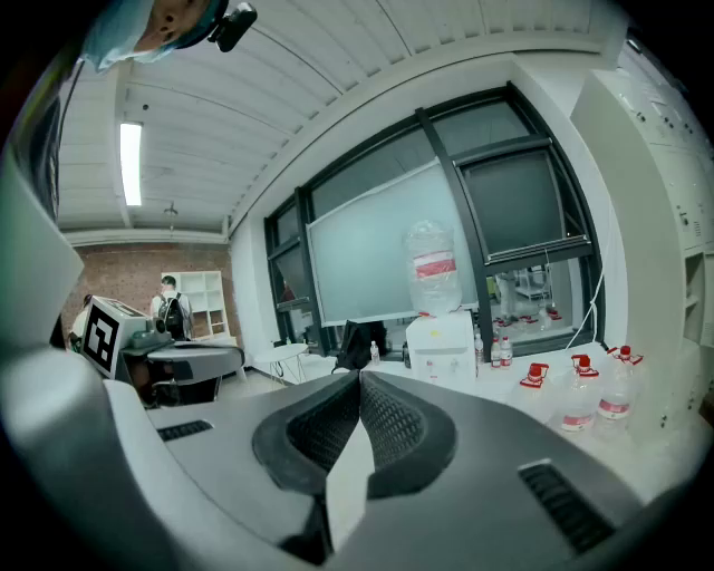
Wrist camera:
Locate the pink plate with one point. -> no pink plate visible
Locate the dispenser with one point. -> x=443, y=341
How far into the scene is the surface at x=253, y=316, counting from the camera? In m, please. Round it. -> 2.7
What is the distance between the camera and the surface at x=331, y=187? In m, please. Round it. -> 2.0
